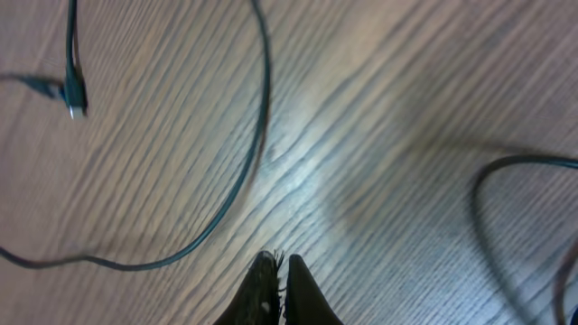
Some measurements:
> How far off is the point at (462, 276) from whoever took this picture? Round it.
around 17 centimeters
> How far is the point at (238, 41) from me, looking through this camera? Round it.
around 20 centimeters
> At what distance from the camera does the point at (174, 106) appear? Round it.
around 21 centimeters
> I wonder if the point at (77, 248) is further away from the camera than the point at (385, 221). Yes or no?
yes
